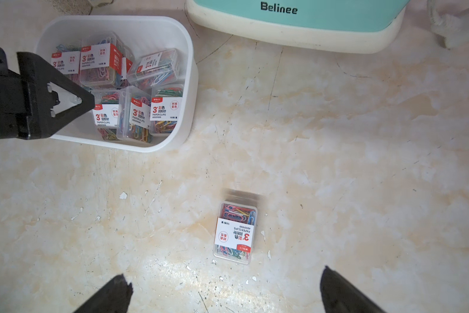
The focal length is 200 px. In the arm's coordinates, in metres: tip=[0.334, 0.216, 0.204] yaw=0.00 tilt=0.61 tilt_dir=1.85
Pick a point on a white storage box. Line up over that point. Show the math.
White storage box: pixel (149, 34)
Spot straight below the gripper: (250, 229)
Offset right in the picture ≈ -0.139 m
Offset up in the picture ≈ 0.250 m
Picture right, in the arm's axes = (cos(yaw), sin(yaw)) = (cos(0.00), sin(0.00)) = (1.000, 0.000)
Picture up, in the arm's axes = (-sin(yaw), cos(yaw)) = (0.000, 1.000)
Move = offset right * picture right + offset up * picture up = -0.139 * (1.000, 0.000) + 0.250 * (0.000, 1.000) = (-0.139, 0.250) m
Goal = tip + move = (0.334, 0.216) + (-0.139, 0.250) = (0.195, 0.466) m
Length of the move = sqrt((-0.139)^2 + 0.250^2) = 0.286 m
Lined up to begin with (within 0.02 m)? 0.286 >= 0.02, so no
